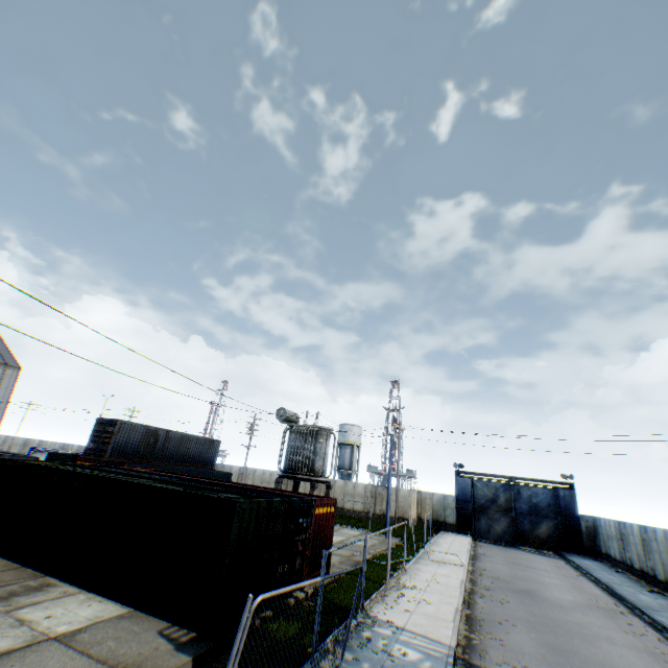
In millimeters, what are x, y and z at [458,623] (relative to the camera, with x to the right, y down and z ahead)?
(4154, 9647, 11125)

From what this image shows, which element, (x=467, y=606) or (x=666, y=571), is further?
(x=666, y=571)

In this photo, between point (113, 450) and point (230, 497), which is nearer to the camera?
point (230, 497)

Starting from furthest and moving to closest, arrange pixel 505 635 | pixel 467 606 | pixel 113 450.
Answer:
pixel 113 450
pixel 467 606
pixel 505 635

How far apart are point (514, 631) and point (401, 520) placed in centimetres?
2471

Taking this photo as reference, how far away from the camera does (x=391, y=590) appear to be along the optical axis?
44.4ft

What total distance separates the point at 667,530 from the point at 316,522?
20454 millimetres

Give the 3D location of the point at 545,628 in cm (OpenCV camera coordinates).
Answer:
(765, 1067, 1209)

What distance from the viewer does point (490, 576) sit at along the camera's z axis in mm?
18797

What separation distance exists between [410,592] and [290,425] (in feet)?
33.2

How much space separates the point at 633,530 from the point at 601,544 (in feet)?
27.0

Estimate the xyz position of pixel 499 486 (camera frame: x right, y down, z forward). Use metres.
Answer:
(17.52, 16.20, 35.38)

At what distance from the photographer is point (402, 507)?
34875 mm

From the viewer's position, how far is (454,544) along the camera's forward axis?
27.2 metres

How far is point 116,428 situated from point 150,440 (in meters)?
3.47

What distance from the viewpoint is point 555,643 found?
1094 cm

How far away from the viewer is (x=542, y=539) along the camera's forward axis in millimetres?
32406

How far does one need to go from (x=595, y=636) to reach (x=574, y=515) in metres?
25.3

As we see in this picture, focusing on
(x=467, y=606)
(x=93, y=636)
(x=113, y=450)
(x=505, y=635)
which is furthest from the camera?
(x=113, y=450)

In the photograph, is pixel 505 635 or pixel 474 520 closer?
pixel 505 635

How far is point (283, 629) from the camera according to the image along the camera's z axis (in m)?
8.84

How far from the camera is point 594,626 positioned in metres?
13.0

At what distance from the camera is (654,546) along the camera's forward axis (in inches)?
799
